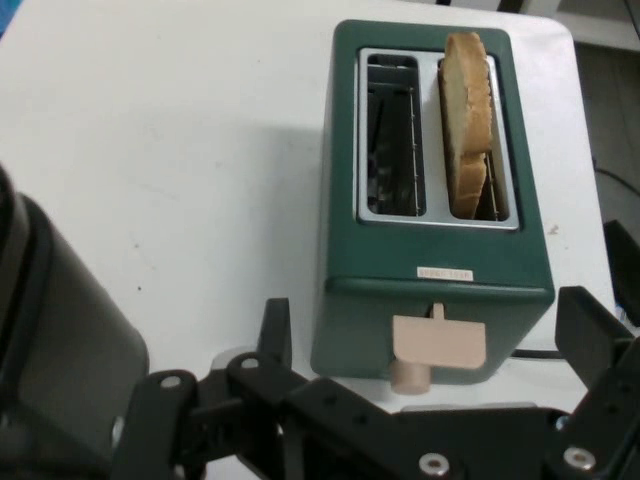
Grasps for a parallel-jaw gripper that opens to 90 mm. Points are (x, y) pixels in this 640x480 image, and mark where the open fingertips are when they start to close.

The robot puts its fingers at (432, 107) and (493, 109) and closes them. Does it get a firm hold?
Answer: Yes

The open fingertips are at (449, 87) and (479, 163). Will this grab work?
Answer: No

